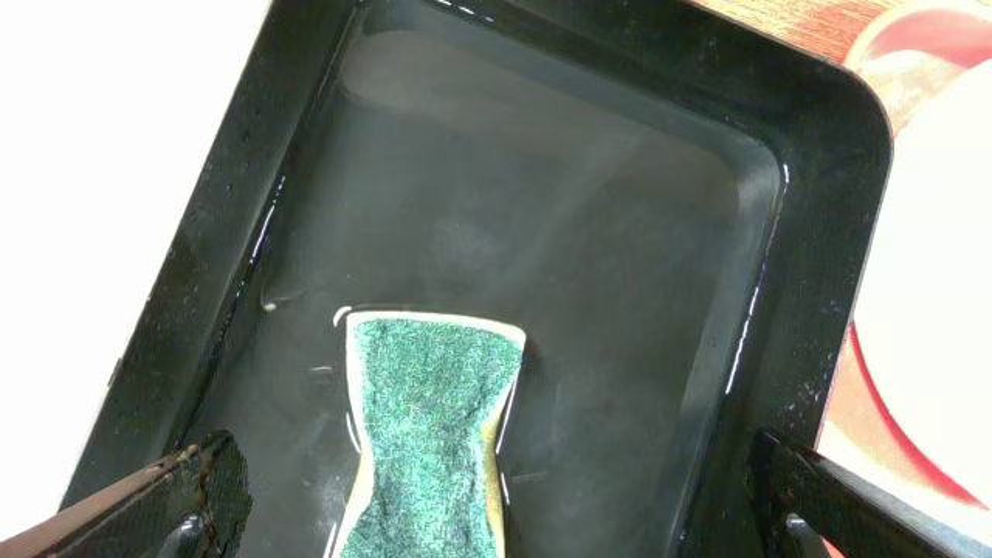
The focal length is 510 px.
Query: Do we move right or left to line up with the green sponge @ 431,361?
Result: Left
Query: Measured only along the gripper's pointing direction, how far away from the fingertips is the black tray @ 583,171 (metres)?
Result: About 0.111 metres
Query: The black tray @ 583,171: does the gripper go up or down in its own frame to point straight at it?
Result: Up
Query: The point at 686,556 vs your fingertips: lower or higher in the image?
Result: Lower
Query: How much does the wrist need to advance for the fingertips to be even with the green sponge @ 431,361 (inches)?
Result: About 2.0 inches
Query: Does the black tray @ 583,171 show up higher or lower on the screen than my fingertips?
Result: Higher
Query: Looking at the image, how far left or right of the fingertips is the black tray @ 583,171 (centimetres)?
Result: 3.2 centimetres to the right
